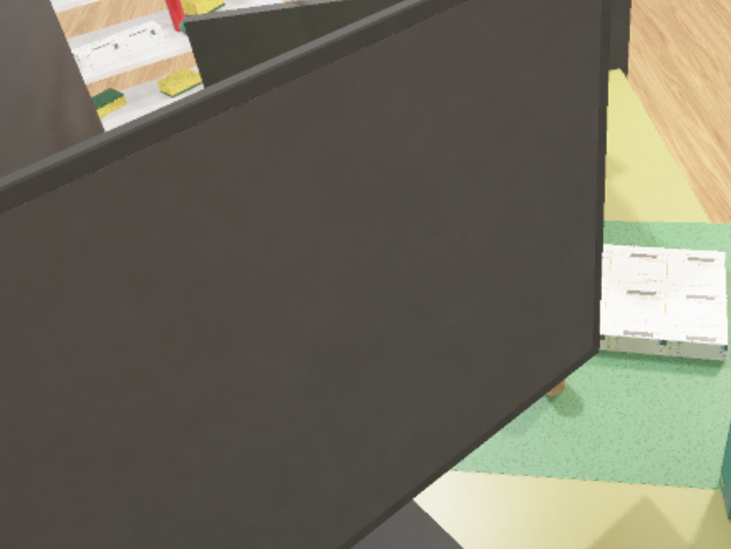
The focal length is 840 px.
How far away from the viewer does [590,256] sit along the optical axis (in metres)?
0.570

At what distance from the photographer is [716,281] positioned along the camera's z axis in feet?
2.604

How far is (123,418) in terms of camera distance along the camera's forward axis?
0.390 metres

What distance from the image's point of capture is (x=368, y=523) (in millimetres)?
551

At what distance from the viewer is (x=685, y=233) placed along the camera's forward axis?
887 millimetres

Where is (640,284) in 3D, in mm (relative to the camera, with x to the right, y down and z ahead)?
(271, 10, 808)

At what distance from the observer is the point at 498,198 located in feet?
1.571

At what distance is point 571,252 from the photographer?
1.812 ft

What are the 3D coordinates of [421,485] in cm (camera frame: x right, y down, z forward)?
(3.9, 14.3, 57.1)

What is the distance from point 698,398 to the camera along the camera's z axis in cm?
71.9

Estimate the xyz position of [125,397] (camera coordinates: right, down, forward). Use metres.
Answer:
(-0.104, 0.054, 0.385)

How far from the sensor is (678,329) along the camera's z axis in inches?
29.73
